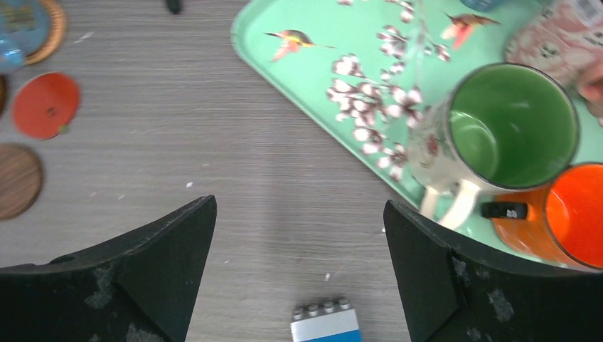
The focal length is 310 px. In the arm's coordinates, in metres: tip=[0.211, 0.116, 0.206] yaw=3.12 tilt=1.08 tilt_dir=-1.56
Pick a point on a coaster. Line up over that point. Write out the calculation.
Coaster: pixel (21, 174)
Where the gripper would land: (312, 222)
Gap right in the image: about -0.339 m
Gap up in the image: about 0.053 m
Image right, in the arm's axes = (cos(yaw), sin(yaw)) = (cos(3.12), sin(3.12)) = (-1.000, 0.022)
Image up, in the arm's axes = (-sin(yaw), cos(yaw)) = (-0.022, -1.000)
Move = gap right * image right + gap up * image up = -0.339 * (-1.000, 0.022) + 0.053 * (-0.022, -1.000) = (0.338, -0.060) m
Target = tip + move = (0.211, 0.116) + (0.338, -0.060) = (0.549, 0.056) m
Distance to move = sqrt(0.338^2 + (-0.060)^2) = 0.343 m
Lined up to begin with (within 0.02 m)? 0.343 >= 0.02, so no
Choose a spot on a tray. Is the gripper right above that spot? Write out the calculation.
Tray: pixel (348, 25)
Where the gripper would land: (312, 222)
Gap right in the image: about 0.045 m
Gap up in the image: about 0.236 m
Image right, in the arm's axes = (cos(yaw), sin(yaw)) = (cos(3.12), sin(3.12)) = (-1.000, 0.022)
Image up, in the arm's axes = (-sin(yaw), cos(yaw)) = (-0.022, -1.000)
Move = gap right * image right + gap up * image up = 0.045 * (-1.000, 0.022) + 0.236 * (-0.022, -1.000) = (-0.050, -0.235) m
Target = tip + move = (0.211, 0.116) + (-0.050, -0.235) = (0.161, -0.119) m
Distance to move = sqrt((-0.050)^2 + (-0.235)^2) = 0.240 m
Lined up (within 0.02 m)? 0.240 >= 0.02, so no
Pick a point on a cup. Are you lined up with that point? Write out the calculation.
Cup: pixel (493, 140)
Where the gripper would land: (312, 222)
Gap right in the image: about 0.196 m
Gap up in the image: about 0.086 m
Image right, in the arm's axes = (cos(yaw), sin(yaw)) = (cos(3.12), sin(3.12)) = (-1.000, 0.022)
Image up, in the arm's axes = (-sin(yaw), cos(yaw)) = (-0.022, -1.000)
Move = gap right * image right + gap up * image up = 0.196 * (-1.000, 0.022) + 0.086 * (-0.022, -1.000) = (-0.198, -0.082) m
Target = tip + move = (0.211, 0.116) + (-0.198, -0.082) = (0.013, 0.034) m
Distance to move = sqrt((-0.198)^2 + (-0.082)^2) = 0.214 m
Lined up (within 0.02 m)? 0.214 >= 0.02, so no
